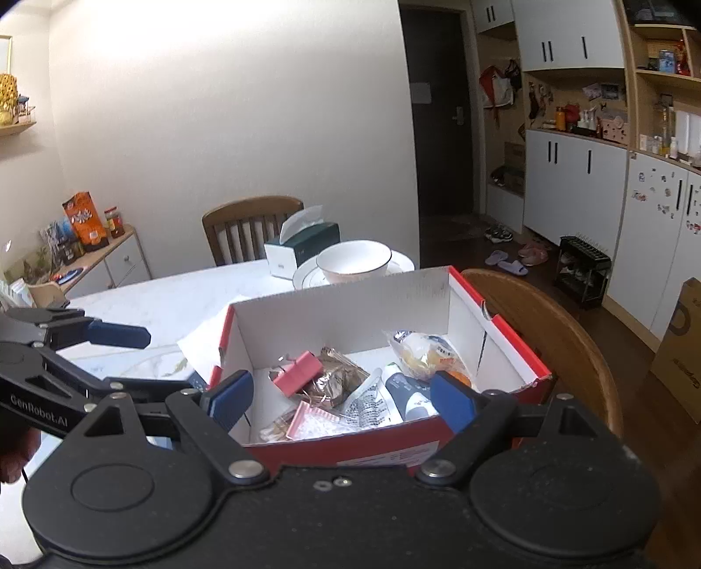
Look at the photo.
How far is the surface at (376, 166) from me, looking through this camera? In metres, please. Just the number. 1.29
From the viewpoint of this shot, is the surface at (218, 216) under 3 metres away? Yes.
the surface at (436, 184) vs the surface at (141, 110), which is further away surface at (436, 184)
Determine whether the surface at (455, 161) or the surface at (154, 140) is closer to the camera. surface at (154, 140)
